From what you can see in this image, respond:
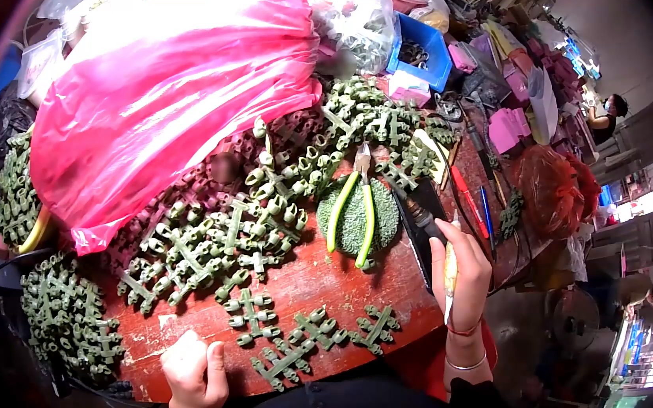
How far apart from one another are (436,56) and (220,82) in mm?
436

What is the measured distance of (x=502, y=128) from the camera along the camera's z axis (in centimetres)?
40.4

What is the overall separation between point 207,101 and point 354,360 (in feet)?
1.13

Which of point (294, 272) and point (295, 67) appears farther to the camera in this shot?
point (294, 272)

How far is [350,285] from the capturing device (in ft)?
0.96

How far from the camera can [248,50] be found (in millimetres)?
226

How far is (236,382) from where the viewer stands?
224 mm

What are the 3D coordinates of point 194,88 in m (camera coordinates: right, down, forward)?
(-0.133, -0.115, 0.197)

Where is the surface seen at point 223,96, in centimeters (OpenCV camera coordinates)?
(-10.0, -10.4, 20.4)

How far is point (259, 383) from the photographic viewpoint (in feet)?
0.75

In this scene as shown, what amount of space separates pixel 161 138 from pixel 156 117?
2.4 centimetres

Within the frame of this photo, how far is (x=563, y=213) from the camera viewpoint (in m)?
0.32

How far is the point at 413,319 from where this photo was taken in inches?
11.56

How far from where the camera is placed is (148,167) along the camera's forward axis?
0.23 m

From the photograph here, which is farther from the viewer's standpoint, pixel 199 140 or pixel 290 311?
pixel 290 311

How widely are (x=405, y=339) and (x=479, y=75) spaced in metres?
0.52

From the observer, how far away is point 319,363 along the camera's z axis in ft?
0.83

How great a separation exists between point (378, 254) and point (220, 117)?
251 millimetres

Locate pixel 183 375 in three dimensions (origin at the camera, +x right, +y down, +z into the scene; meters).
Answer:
(-0.140, 0.162, 0.158)

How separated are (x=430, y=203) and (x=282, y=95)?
25.5cm
